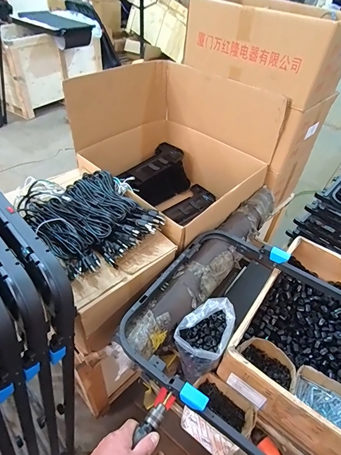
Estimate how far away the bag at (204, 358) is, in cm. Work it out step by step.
Opposite edges: (226, 297), (191, 384)
Physical size ≈ 26.1 cm
Size in pixels = sqrt((226 - 191)^2 + (384 - 297)^2) = 94 px
Focal length ≈ 290 px
Depth = focal length * physical size / size in pixels = 290 * 26.1 / 94 = 80.5 cm
